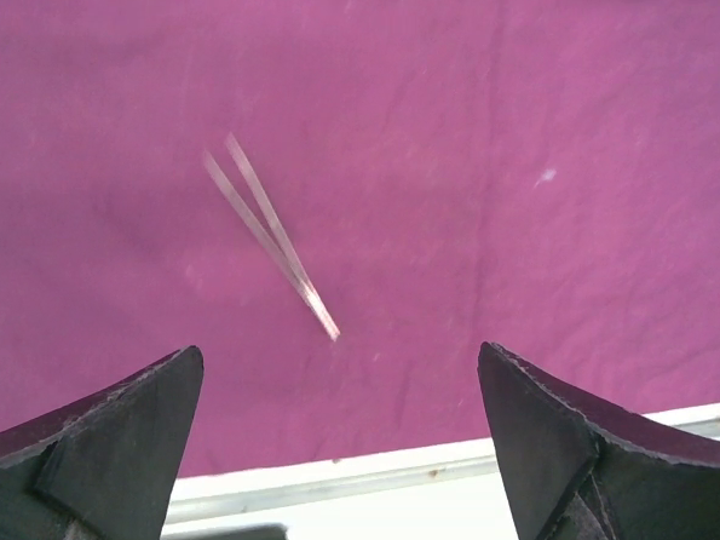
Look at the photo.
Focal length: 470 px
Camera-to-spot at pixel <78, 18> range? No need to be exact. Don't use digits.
twenty-two centimetres
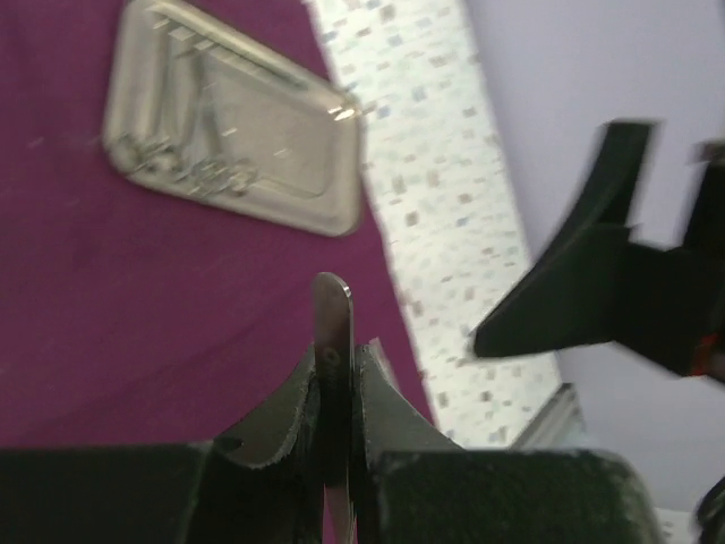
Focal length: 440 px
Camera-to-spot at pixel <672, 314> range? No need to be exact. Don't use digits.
eighteen centimetres
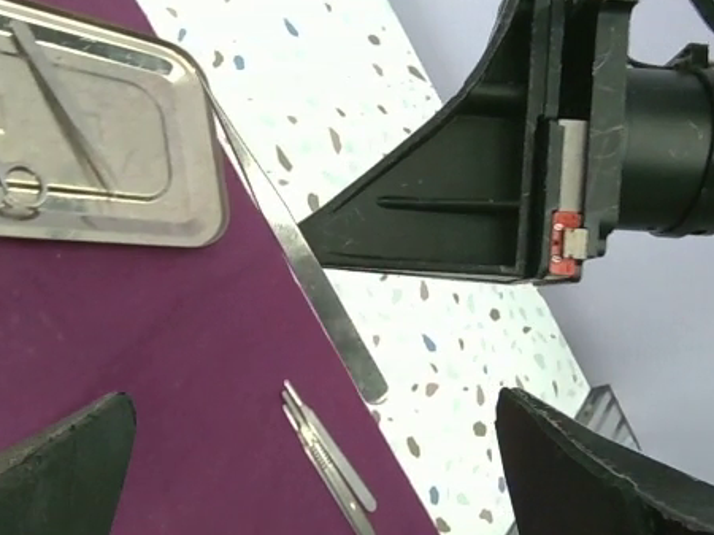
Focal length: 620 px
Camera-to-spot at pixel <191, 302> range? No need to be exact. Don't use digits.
forty-two centimetres
